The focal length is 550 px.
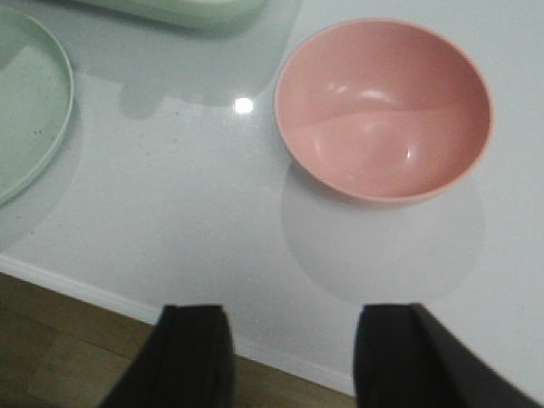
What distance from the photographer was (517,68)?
41.7 cm

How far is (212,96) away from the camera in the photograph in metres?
0.409

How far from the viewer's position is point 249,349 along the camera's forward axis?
0.337 metres

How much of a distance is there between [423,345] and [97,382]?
3.625 ft

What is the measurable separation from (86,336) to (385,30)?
3.158 ft

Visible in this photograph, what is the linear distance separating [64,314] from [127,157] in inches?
33.82

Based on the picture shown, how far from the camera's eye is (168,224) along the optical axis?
1.206 feet

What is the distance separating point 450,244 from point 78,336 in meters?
0.946

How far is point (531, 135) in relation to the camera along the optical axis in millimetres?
394

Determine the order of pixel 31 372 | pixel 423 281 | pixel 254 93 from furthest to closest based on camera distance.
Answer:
1. pixel 31 372
2. pixel 254 93
3. pixel 423 281

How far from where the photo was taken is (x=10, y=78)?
406 mm

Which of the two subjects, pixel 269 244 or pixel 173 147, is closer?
pixel 269 244

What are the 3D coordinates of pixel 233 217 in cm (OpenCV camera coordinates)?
(-2.6, 0.9, 37.0)

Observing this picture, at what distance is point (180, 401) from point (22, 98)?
371 millimetres

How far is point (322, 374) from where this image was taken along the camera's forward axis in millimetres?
330

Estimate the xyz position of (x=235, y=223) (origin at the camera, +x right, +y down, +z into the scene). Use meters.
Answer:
(-0.024, 0.013, 0.369)

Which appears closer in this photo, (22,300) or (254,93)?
(254,93)

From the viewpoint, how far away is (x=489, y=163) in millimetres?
384

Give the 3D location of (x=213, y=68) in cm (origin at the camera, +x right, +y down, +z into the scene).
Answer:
(-4.5, -10.3, 41.9)

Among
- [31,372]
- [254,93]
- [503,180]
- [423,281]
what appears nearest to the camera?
[423,281]

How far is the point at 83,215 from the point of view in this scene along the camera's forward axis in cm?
36.9

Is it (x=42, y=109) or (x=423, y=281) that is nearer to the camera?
(x=423, y=281)
